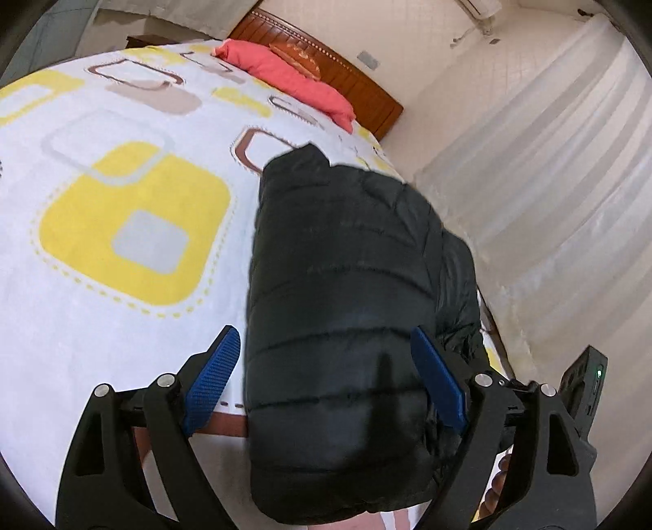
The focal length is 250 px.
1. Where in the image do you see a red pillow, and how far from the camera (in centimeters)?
(294,81), 102 centimetres
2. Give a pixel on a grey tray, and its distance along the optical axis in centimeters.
This image doesn't seem to have a grey tray in it.
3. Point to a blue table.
I don't see the blue table anywhere in the frame.
